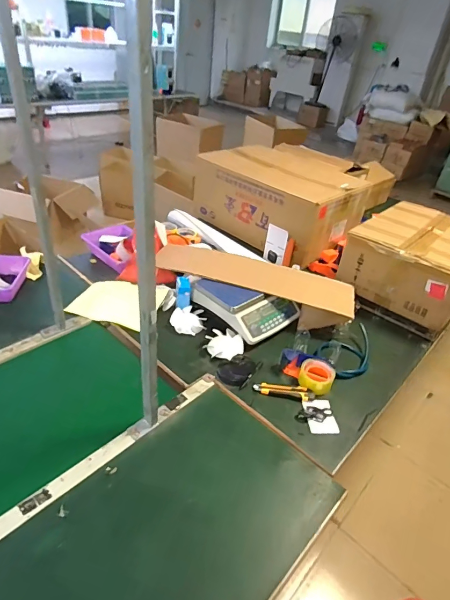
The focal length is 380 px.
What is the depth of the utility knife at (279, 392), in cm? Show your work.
Opposite edges: (252, 386), (314, 396)
Real size parallel to the image plane ≈ 16.6 cm
Apparent size = √((314 − 252)² + (396 − 386)²) = 63 px
Distance = focal length × real size ÷ apparent size = 380 × 16.6 ÷ 63 = 100.1 cm
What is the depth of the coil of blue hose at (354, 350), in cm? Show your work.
Opposite edges: (313, 355), (364, 327)
Real size parallel to the image plane ≈ 17.7 cm
Apparent size = √((364 − 313)² + (355 − 327)²) = 58 px
Distance = focal length × real size ÷ apparent size = 380 × 17.7 ÷ 58 = 116.0 cm
